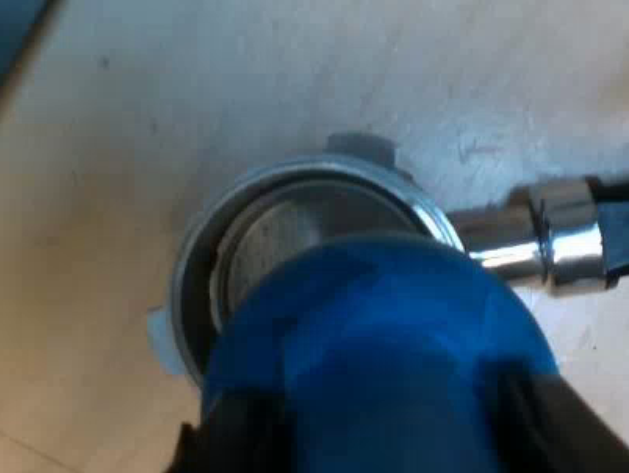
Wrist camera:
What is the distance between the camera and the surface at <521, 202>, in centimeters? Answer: It's roughly 22 cm from the lens.
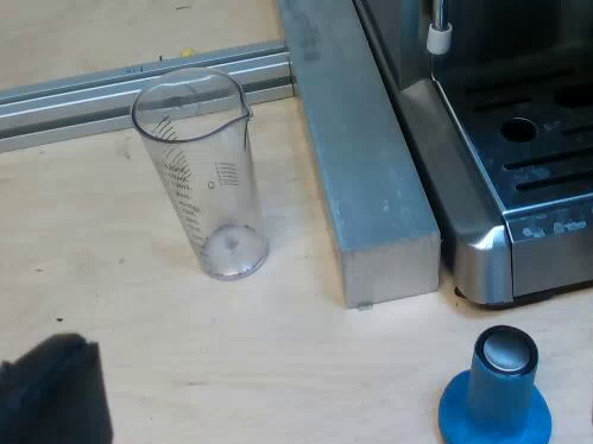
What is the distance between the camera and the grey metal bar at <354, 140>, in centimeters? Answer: It's roughly 40 cm from the lens.
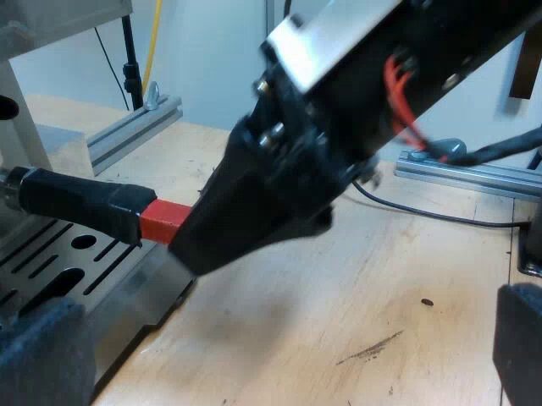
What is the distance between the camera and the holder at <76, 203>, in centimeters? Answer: It's roughly 28 cm from the lens.
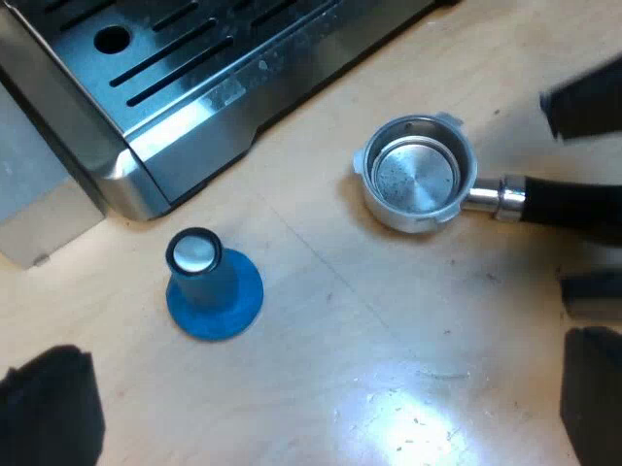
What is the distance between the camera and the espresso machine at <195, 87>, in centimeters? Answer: It's roughly 30 cm from the lens.
